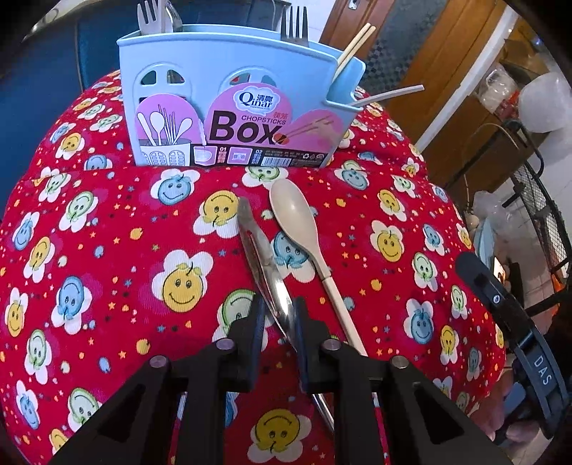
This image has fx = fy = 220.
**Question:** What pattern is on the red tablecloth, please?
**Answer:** Smiley-faced flowers

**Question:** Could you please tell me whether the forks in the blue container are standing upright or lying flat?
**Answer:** Standing upright

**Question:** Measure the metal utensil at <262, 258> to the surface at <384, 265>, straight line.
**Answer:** The distance separating the metal utensil at <262, 258> and the surface at <384, 265> is roughly 9.7 cm.

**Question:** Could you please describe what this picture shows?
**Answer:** A robot gripper reaches over a table with a red patterned cloth, where a wooden spoon and a metal utensil lie in front of a light blue box holding forks and other utensils.

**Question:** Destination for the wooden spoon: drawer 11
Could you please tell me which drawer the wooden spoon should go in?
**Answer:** Drawer 11

